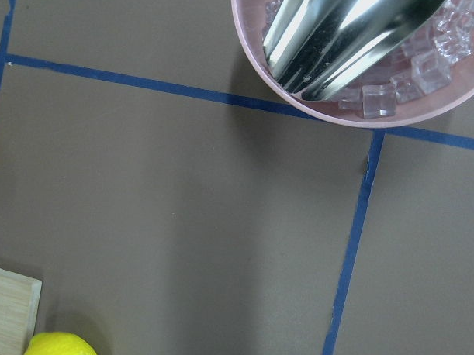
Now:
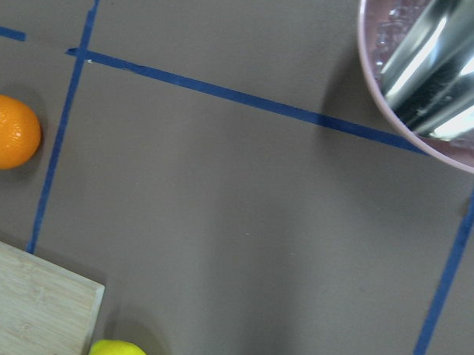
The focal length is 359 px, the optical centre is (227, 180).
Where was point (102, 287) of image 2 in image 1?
[39, 282]
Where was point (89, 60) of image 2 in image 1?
[9, 63]
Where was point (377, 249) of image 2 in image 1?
[291, 213]
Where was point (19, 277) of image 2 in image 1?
out of view
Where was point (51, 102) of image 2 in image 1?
out of view
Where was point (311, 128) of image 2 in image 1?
[223, 107]
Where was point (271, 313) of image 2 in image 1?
[203, 286]
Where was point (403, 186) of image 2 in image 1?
[308, 152]
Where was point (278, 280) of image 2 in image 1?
[206, 254]
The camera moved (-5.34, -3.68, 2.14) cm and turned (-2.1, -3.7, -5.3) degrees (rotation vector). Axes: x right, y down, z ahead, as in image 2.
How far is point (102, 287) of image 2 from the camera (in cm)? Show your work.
In image 1: (39, 282)
Lens distortion: small
Without the rotation = (39, 282) rotated by (2.1, 3.7, 5.3) degrees = (61, 249)
Shift in x = 61 - 102 = -41 px
Pixels from centre = 61 - 227 = -166 px
Depth = (focal length · move right - pixels from centre · move ahead) / shift = (359 · (-5.34) - (-166) · 2.14) / (-41) = (-1917.06 - (-355.24)) / (-41) = -1561.82 / (-41) = 38.1 cm
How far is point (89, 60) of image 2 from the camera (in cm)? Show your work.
In image 1: (9, 63)
Lens distortion: small
Without the rotation = (9, 63) rotated by (2.1, 3.7, 5.3) degrees = (49, 34)
Shift in x = 49 - 89 = -40 px
Pixels from centre = 49 - 227 = -178 px
Depth = (focal length · move right - pixels from centre · move ahead) / shift = (359 · (-5.34) - (-178) · 2.14) / (-40) = (-1917.06 - (-380.92)) / (-40) = -1536.14 / (-40) = 38.4 cm
